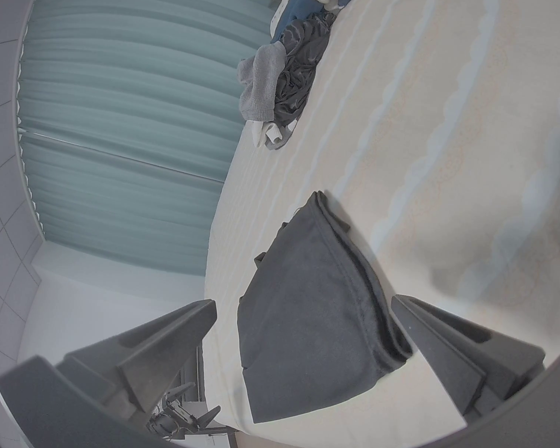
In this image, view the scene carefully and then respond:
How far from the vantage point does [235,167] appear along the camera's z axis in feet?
3.514

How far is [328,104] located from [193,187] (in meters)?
1.821

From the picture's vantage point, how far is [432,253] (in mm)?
100

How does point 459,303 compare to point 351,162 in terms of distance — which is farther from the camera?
point 351,162

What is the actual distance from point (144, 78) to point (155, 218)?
4.584 feet

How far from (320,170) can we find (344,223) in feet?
0.312

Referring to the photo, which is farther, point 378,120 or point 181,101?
point 181,101

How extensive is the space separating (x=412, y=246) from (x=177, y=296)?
2894 millimetres

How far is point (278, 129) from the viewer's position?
0.356 m

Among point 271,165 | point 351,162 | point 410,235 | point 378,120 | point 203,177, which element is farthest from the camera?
point 203,177

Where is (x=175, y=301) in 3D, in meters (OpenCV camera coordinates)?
(-1.392, 1.042, 2.344)

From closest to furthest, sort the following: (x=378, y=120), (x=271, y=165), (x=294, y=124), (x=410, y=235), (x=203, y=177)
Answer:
(x=410, y=235) → (x=378, y=120) → (x=294, y=124) → (x=271, y=165) → (x=203, y=177)

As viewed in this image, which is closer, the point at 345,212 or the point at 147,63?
the point at 345,212

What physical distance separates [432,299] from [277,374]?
214 mm

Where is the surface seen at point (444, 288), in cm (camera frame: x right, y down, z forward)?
(9.7, 4.1, 8.9)

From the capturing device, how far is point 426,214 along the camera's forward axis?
10.7 centimetres

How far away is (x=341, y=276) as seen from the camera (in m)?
0.161

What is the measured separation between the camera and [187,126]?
4.626ft

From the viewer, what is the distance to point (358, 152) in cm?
18.0

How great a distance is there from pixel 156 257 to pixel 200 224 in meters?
0.905

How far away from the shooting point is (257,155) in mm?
591

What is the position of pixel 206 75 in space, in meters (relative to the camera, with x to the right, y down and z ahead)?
(-0.585, -1.099, 1.171)

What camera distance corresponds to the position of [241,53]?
1.099 metres
